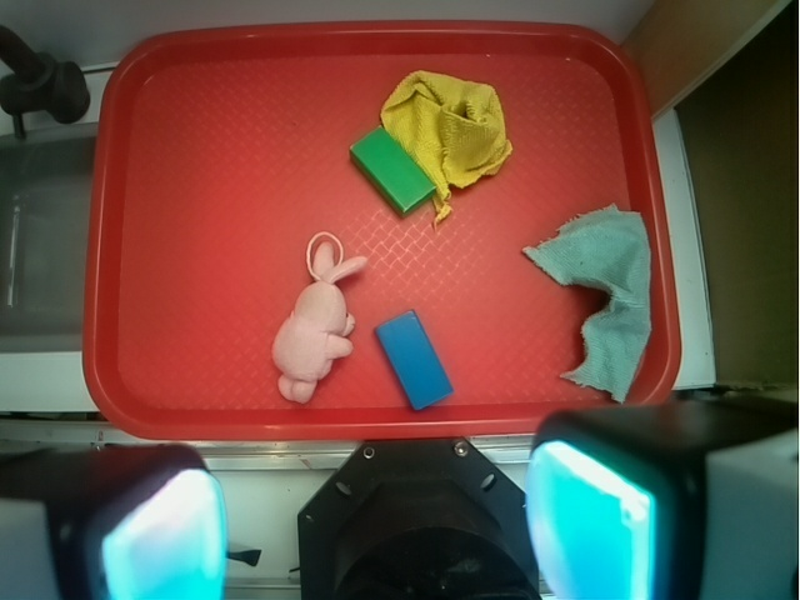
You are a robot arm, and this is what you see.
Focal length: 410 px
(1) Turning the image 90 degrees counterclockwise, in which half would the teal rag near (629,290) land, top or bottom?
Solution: top
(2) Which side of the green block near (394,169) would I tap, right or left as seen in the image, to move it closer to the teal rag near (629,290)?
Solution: left
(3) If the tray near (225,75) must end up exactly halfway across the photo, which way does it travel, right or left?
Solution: right
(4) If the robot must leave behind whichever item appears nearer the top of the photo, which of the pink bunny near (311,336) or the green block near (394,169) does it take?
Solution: the pink bunny
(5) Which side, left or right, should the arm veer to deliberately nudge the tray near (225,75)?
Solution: left
